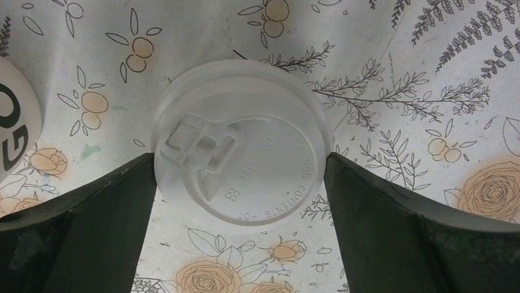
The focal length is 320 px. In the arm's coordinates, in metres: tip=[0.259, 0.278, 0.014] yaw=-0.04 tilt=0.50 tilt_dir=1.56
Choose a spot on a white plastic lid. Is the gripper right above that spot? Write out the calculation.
White plastic lid: pixel (241, 137)
Going straight down, the gripper lands at: (239, 158)
Error right in the image ≈ 0.001 m
Error up in the image ≈ 0.015 m
Image right, in the arm's axes = (cos(yaw), sin(yaw)) = (cos(-0.04), sin(-0.04)) = (0.999, -0.040)
Image up, in the arm's axes = (-sin(yaw), cos(yaw)) = (0.040, 0.999)
Move = error right * image right + error up * image up = 0.001 * (0.999, -0.040) + 0.015 * (0.040, 0.999) = (0.002, 0.015) m
Goal = tip + move = (0.259, 0.278) + (0.002, 0.015) = (0.261, 0.293) m
Distance to move = sqrt(0.002^2 + 0.015^2) = 0.015 m
Lined up (within 0.02 m)? 0.015 < 0.02, so yes
